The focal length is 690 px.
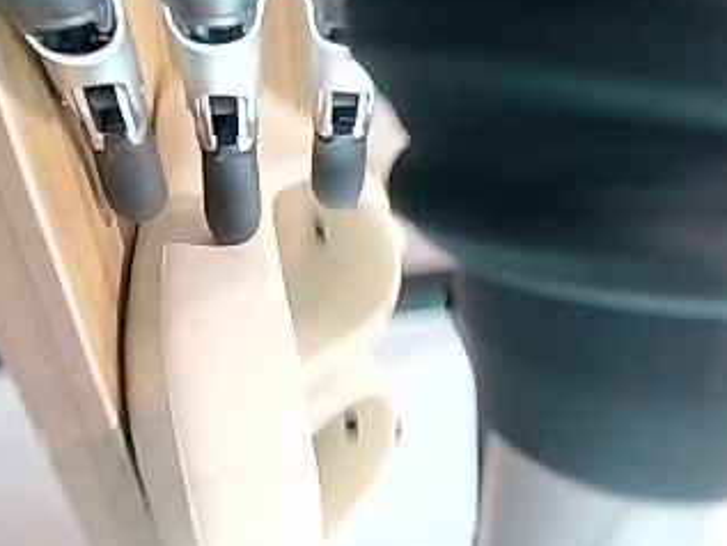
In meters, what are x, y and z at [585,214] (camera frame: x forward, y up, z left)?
(0.056, 0.004, -0.016)

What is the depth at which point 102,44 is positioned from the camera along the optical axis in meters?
0.08

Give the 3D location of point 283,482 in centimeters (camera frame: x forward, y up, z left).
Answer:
(10.1, -3.1, 1.2)

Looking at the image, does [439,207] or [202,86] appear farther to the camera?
[202,86]

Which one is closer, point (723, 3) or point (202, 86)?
point (723, 3)

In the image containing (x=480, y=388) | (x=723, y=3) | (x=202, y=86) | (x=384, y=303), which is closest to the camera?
(x=723, y=3)

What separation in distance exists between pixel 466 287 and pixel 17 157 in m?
0.05

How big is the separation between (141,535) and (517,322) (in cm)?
7.0

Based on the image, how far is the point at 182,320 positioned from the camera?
10.2 centimetres

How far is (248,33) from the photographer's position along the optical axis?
0.312ft

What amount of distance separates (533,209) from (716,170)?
0.01 metres

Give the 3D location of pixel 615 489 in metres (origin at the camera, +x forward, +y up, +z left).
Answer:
(0.064, -0.019, -0.022)

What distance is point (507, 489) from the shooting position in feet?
0.23

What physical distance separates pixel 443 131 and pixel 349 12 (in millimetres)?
14

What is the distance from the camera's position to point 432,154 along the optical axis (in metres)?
0.06

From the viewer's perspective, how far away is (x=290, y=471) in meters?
0.10

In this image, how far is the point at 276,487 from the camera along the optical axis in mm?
100

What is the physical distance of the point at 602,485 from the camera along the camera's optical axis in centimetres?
6.4

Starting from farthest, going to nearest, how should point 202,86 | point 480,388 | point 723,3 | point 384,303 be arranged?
1. point 384,303
2. point 202,86
3. point 480,388
4. point 723,3

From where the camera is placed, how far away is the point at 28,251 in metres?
0.07

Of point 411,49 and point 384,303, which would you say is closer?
point 411,49

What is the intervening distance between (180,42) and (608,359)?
0.232 feet

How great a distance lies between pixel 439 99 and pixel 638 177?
0.02 m
